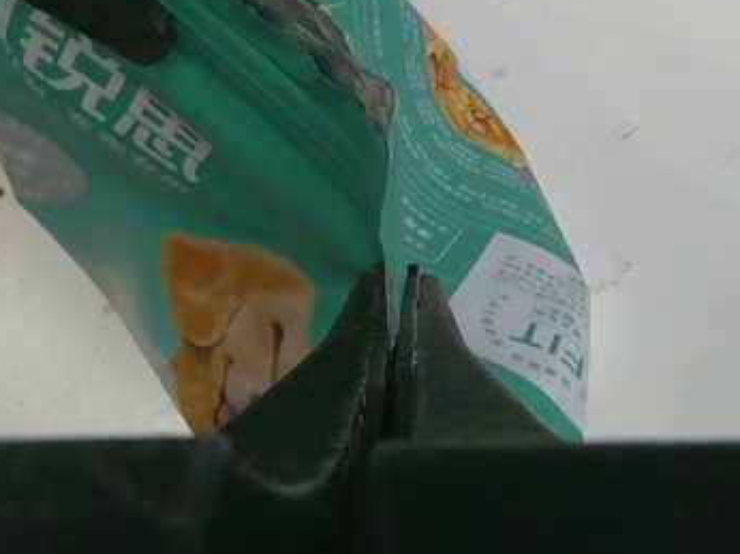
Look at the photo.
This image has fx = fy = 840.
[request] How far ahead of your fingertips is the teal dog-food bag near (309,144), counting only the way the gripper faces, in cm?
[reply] 1.9 cm
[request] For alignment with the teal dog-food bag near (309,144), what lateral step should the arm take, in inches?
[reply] left 0.7 in
